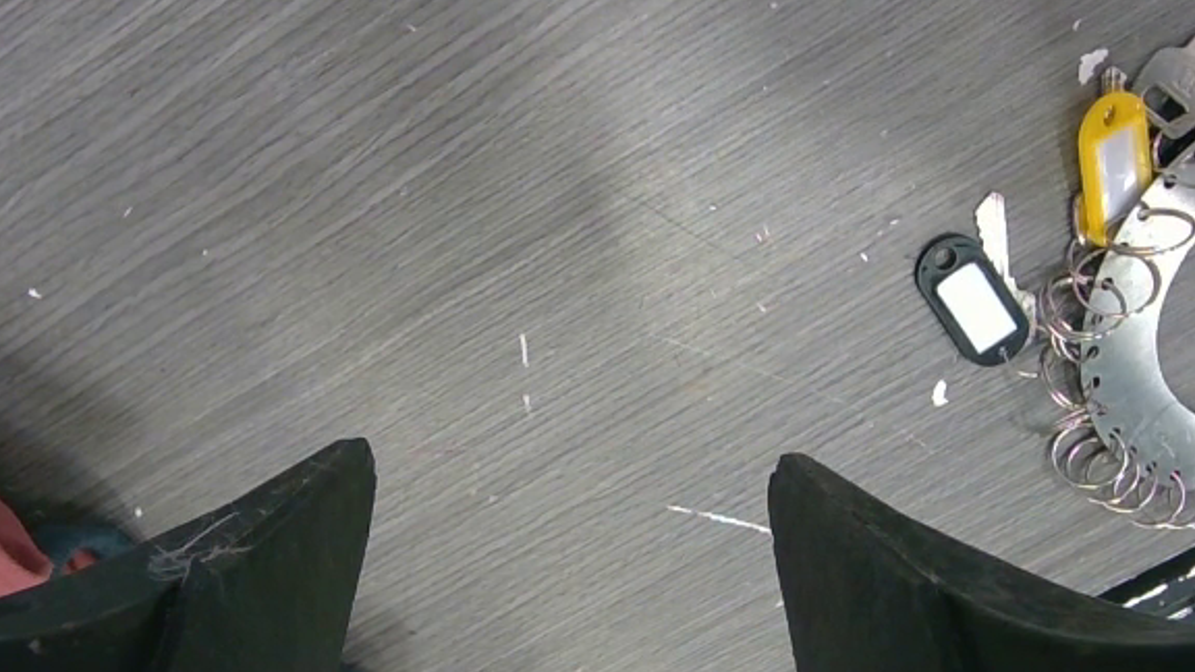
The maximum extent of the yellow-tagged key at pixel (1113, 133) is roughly 4 cm.
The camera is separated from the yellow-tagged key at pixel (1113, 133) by 23 cm.
